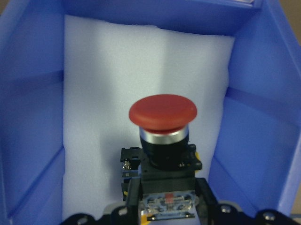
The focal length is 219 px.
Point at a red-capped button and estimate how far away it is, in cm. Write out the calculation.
Pixel: (162, 117)
Endpoints: (129, 114), (196, 114)
Apparent size = 196 - 129 = 67 px
Actual size ≈ 4.5 cm
Depth = focal length · actual size / apparent size = 219 · 4.5 / 67 = 14.7 cm
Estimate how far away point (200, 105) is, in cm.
24.3
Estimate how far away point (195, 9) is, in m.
0.192
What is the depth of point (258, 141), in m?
0.185
